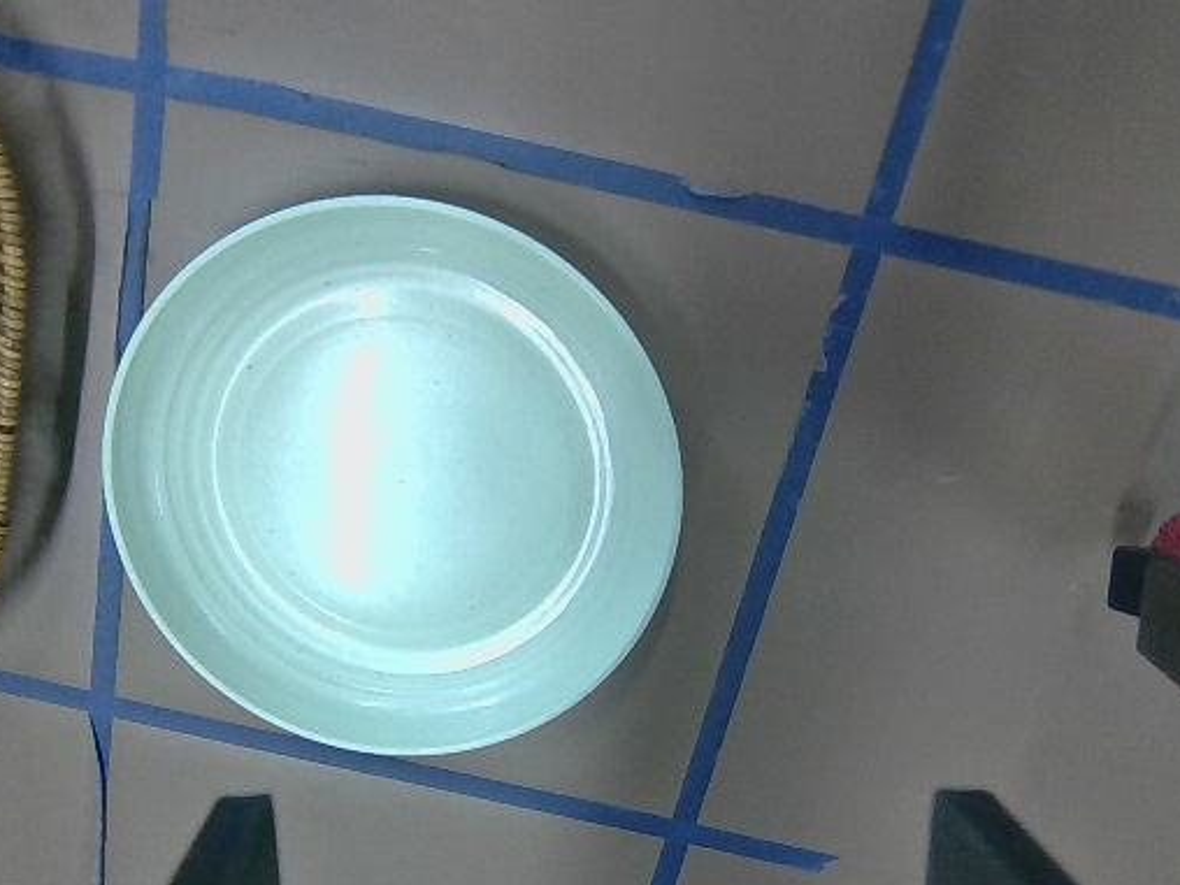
From the image, the width of the plate at pixel (393,451) is estimated at 19.6 centimetres.
The distance between the lens and the plate at pixel (393,451) is 38.5 centimetres.
